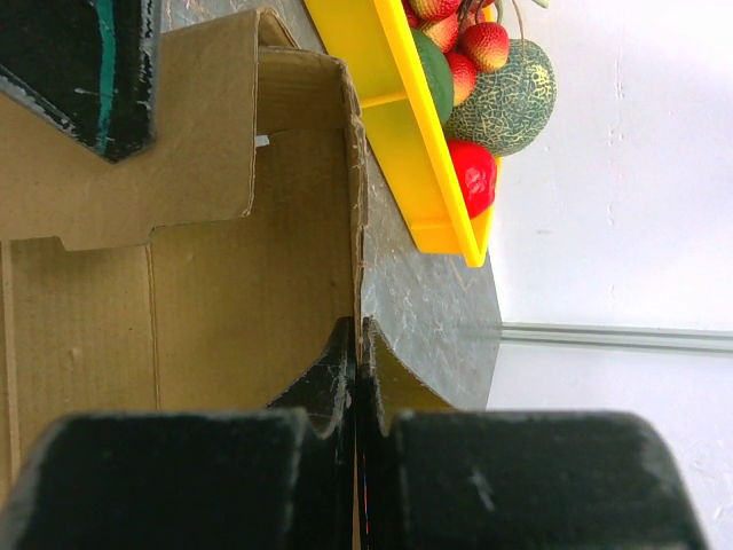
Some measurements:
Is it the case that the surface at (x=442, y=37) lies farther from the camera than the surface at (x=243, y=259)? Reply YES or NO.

YES

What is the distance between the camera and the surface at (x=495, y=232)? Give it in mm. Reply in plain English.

Looks like 717 mm.

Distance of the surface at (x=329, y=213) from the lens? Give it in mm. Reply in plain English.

It's about 155 mm away.

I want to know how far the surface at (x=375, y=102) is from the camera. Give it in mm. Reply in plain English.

It's about 306 mm away.

